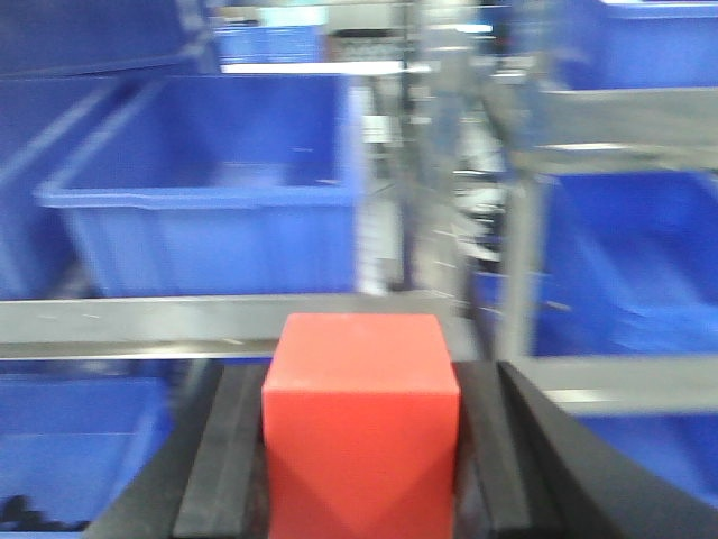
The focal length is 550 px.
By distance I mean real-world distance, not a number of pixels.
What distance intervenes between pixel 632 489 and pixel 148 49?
3.747 feet

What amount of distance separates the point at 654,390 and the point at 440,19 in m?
0.647

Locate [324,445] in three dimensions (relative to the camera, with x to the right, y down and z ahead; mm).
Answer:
(-6, 34, 97)

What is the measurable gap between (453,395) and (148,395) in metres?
1.126

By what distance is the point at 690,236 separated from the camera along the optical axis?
3.592 ft

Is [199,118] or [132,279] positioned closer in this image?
[132,279]

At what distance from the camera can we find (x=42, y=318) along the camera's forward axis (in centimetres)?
72.2

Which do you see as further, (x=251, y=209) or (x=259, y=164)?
(x=259, y=164)

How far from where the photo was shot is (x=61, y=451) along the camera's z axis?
3.658 feet

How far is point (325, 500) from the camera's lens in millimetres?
101

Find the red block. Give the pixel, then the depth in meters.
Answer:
[360, 398], 0.094 meters

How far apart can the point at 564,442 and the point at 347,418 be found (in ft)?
0.114

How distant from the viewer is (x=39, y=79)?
3.090 feet

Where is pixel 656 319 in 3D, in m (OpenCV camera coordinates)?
(0.430, 0.101, 0.810)

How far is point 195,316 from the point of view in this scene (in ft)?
2.355

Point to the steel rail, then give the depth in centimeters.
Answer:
(136, 319), 72.1 centimeters

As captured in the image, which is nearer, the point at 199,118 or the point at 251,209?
the point at 251,209

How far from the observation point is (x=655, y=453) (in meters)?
1.169

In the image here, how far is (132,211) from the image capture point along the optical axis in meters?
0.641
